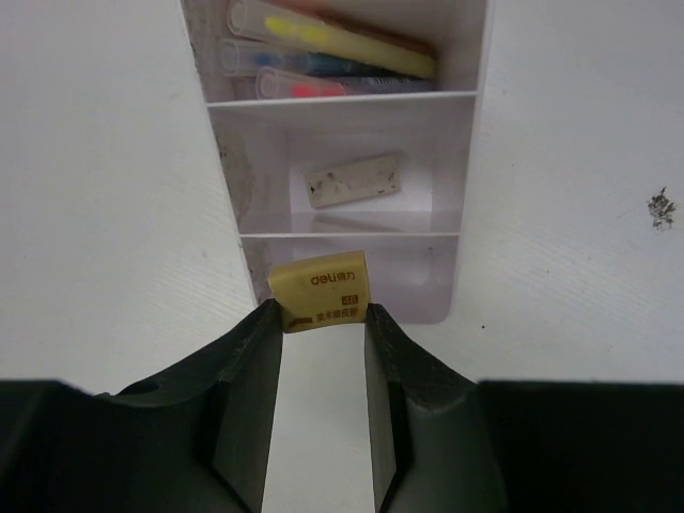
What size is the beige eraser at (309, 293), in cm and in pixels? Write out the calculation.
Physical size ≈ 3.3 cm
Opposite edges: (275, 299), (368, 285)
Size in the image = √((368 - 275)² + (299 - 285)²) = 94 px
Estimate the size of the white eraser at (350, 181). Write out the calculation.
Physical size ≈ 5.3 cm
Opposite edges: (308, 190), (397, 172)
Size in the image = √((397 - 308)² + (190 - 172)²) = 91 px
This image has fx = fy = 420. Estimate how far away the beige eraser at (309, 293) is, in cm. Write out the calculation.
Depth = focal length × physical size / size in the image = 420 × 3.3 / 94 = 14.7 cm
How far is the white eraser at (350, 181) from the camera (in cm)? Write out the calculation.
Depth = focal length × physical size / size in the image = 420 × 5.3 / 91 = 24.5 cm
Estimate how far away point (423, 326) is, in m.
0.270
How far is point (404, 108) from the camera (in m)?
0.151
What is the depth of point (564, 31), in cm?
22.4
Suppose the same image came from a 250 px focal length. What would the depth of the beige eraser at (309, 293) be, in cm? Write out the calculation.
Depth = focal length × physical size / size in the image = 250 × 3.3 / 94 = 8.8 cm
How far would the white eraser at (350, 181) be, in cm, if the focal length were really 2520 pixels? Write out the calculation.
Depth = focal length × physical size / size in the image = 2520 × 5.3 / 91 = 146.8 cm
